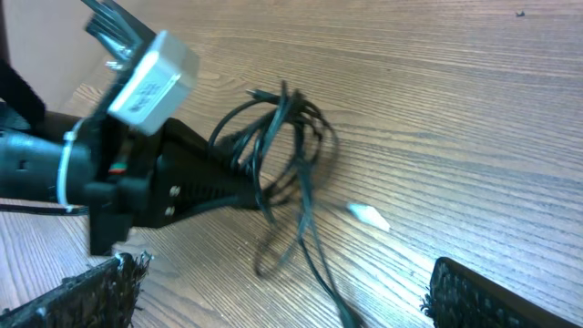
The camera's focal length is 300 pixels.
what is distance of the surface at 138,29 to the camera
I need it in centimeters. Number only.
14.9
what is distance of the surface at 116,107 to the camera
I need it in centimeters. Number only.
14.9
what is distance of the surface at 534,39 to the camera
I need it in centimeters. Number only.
31.7
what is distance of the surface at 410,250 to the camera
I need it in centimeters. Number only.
27.4
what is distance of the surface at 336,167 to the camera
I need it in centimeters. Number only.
34.5
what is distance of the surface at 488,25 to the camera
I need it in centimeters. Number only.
34.8
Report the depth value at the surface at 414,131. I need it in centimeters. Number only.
32.5
